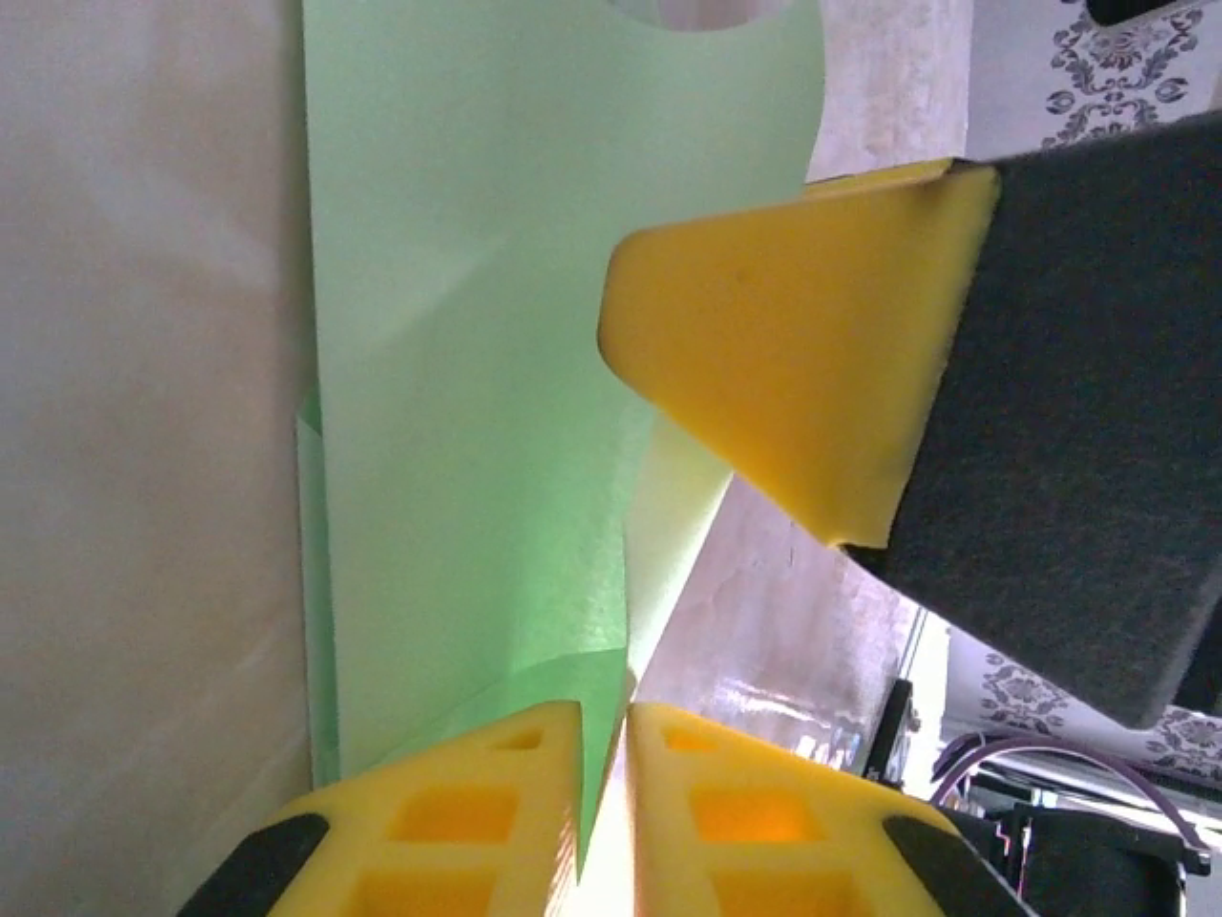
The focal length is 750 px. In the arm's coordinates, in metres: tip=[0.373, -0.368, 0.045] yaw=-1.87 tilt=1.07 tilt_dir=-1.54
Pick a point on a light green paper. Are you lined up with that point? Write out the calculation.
Light green paper: at (493, 138)
Spot straight below the gripper: (453, 691)
Offset right in the picture ≈ 0.009 m
Offset up in the picture ≈ 0.076 m
Picture right, in the arm's axes = (cos(yaw), sin(yaw)) = (cos(-1.87), sin(-1.87)) = (-0.295, -0.956)
Picture up, in the arm's axes = (-sin(yaw), cos(yaw)) = (0.956, -0.295)
Move = offset right · picture right + offset up · picture up = 0.009 · (-0.295, -0.956) + 0.076 · (0.956, -0.295) = (0.070, -0.031) m
Goal = tip + move = (0.373, -0.368) + (0.070, -0.031) = (0.443, -0.399) m
Length of the move = √(0.070² + (-0.031)²) = 0.077 m
Lined up (within 0.02 m)? 0.077 ≥ 0.02, so no
